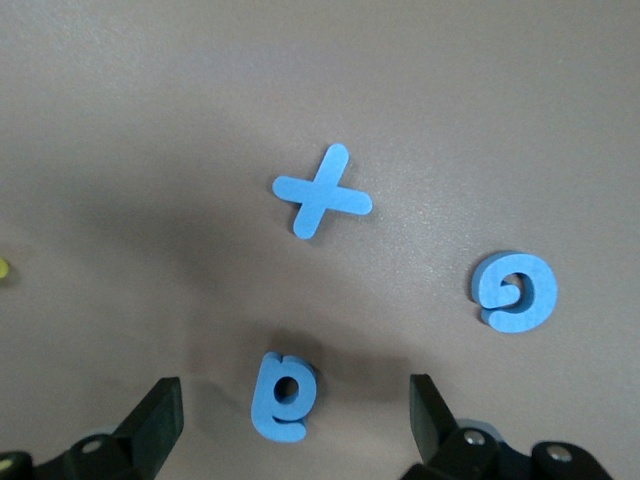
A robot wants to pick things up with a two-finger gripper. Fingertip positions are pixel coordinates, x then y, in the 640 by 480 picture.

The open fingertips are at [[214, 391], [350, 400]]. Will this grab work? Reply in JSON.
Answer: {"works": true}

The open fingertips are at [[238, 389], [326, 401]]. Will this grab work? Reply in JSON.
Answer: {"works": true}

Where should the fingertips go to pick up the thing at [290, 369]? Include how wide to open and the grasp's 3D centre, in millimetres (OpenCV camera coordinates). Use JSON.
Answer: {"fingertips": [[227, 385], [338, 405]], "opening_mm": 45, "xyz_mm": [-16, 62, 155]}

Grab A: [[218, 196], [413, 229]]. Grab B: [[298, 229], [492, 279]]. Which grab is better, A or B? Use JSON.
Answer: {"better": "A", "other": "finger_hits_object"}

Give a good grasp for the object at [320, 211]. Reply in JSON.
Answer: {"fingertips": [[259, 226], [382, 164]]}

